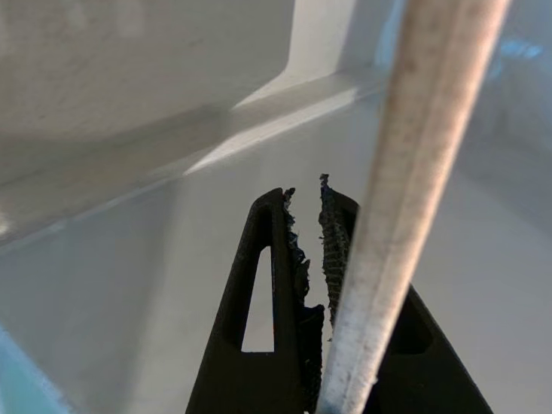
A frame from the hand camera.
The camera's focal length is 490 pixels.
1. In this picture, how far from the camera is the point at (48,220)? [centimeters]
Its depth is about 32.0 centimeters.
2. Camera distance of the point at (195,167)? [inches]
16.6 inches.
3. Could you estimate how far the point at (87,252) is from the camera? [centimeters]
Its depth is about 32.7 centimeters.
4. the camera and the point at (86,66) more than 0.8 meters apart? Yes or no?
no
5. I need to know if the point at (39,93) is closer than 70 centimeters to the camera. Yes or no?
yes
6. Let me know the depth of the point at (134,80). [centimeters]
36.5 centimeters, roughly.
